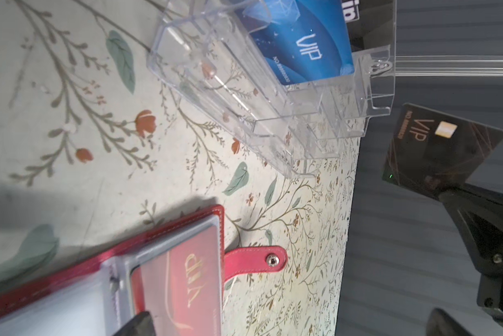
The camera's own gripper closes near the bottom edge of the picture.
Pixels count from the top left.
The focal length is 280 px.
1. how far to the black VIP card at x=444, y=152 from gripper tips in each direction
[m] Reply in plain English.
Estimate: 0.100 m to the right, 0.017 m up and 0.100 m forward.
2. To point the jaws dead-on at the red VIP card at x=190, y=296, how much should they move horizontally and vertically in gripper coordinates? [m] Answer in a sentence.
Aligning the claw with the red VIP card at x=190, y=296 in the tool frame takes 0.055 m to the left and 0.039 m down.
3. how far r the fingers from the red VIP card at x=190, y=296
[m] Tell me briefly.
Roughly 0.080 m.
